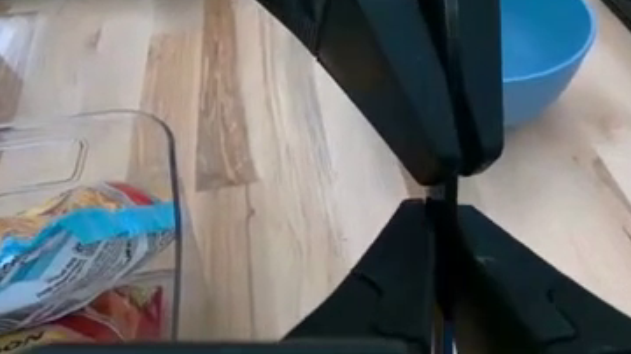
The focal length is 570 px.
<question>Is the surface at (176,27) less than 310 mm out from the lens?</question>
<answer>No</answer>
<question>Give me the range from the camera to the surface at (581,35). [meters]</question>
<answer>Approx. 0.349 m</answer>
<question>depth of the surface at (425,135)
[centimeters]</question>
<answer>Approx. 8.7 cm</answer>
